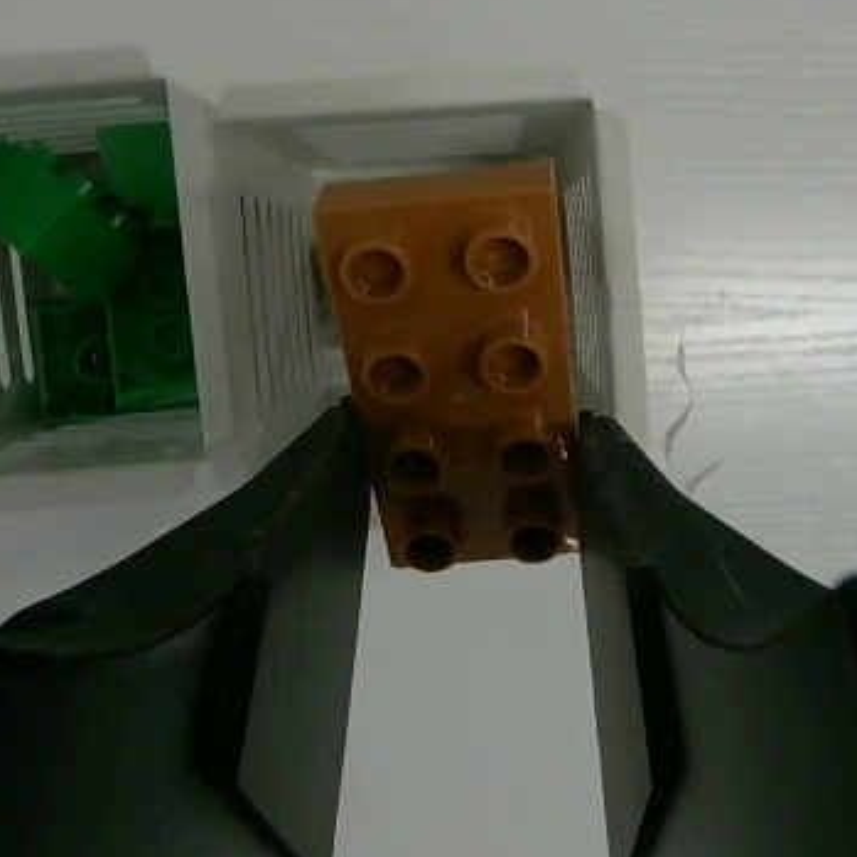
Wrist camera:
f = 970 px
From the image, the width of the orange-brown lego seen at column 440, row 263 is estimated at 3.0 cm.
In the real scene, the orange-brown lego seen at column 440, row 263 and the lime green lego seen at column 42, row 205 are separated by 14.5 cm, point to point.
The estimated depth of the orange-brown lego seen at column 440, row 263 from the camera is 12.7 cm.
